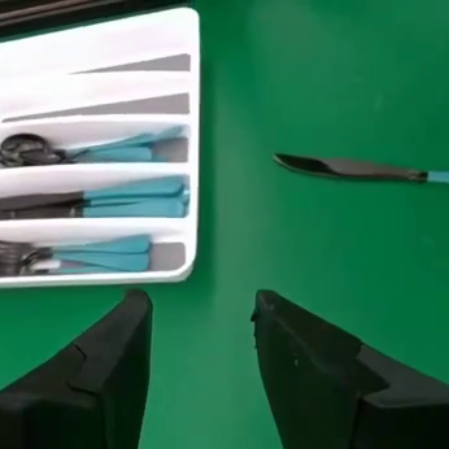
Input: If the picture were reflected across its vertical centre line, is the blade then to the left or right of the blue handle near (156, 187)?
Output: left
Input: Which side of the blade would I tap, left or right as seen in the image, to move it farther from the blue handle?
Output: left
